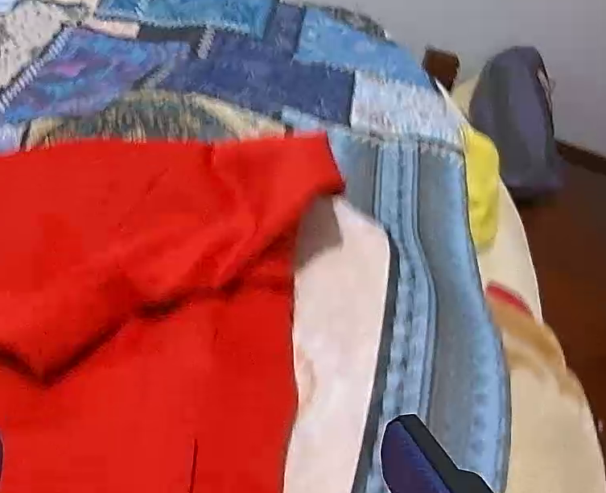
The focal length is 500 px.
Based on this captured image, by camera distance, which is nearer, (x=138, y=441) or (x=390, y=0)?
(x=138, y=441)

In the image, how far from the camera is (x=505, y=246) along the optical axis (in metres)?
0.505

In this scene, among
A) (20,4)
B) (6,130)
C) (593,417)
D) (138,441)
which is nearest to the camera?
(138,441)

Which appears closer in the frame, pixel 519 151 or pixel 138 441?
pixel 138 441

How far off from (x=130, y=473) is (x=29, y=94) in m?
0.499

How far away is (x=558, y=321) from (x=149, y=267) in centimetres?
117.6

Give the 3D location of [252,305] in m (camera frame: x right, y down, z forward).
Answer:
(-0.031, 0.037, 0.304)

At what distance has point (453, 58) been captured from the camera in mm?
893

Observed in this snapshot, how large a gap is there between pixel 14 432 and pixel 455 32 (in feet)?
5.320

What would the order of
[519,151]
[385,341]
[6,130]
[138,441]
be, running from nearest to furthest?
[138,441] < [385,341] < [6,130] < [519,151]

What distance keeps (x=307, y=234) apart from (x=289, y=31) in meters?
0.433

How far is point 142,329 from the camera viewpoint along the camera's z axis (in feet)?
0.924

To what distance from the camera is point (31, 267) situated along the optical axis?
312mm

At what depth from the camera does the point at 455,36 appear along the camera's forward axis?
1.473 meters

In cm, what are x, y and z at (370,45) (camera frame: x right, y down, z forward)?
(11.1, -29.4, 68.9)

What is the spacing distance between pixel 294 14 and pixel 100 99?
365 millimetres

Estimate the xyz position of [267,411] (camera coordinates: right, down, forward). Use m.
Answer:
(-0.017, 0.090, 0.263)

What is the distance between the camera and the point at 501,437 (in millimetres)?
260

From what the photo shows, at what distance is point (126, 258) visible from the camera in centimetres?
29.9

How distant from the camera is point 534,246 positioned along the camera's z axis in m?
1.350

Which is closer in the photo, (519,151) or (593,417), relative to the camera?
(593,417)

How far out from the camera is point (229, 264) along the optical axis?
0.997 ft

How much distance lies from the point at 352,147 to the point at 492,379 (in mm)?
267
